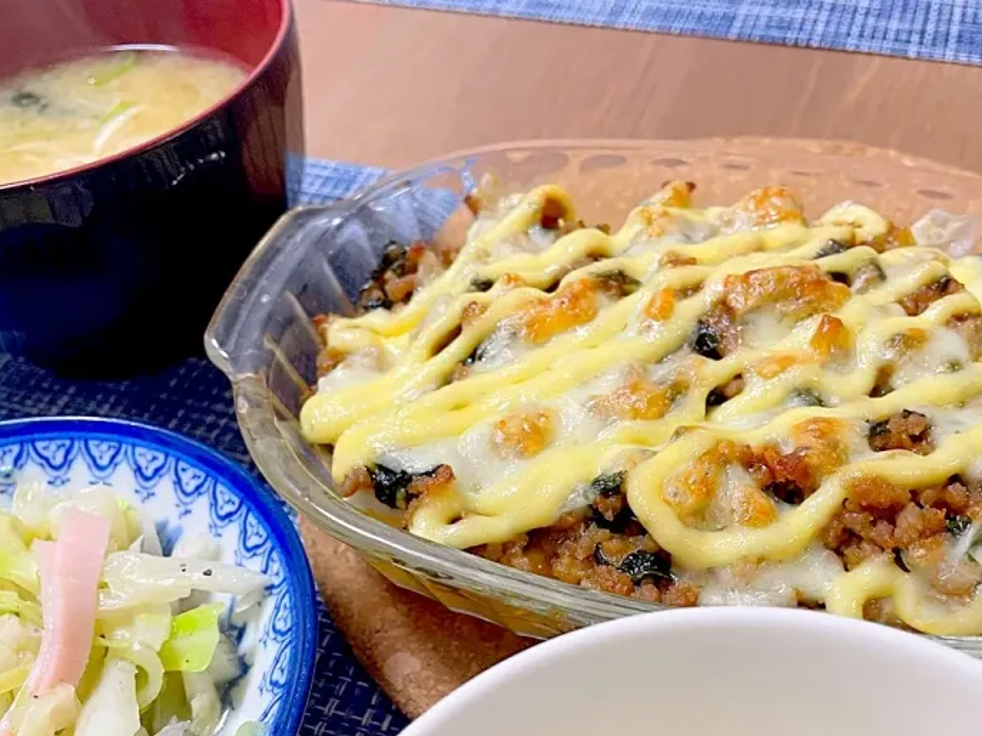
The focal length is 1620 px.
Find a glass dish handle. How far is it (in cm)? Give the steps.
Location: (261, 295)
Edges: (222, 371), (307, 205)
Span in the image = √((307 - 222)² + (371 - 205)²) = 186 px
True span ≈ 3.9 cm
Depth = focal length · true span / span in the image = 1620 · 3.9 / 186 = 34.0 cm
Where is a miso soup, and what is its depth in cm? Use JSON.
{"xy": [49, 120], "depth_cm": 35.9}
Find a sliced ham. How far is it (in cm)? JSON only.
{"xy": [56, 643], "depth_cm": 27.4}
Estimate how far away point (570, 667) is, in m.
0.224
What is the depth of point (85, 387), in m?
0.365
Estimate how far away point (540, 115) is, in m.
0.448
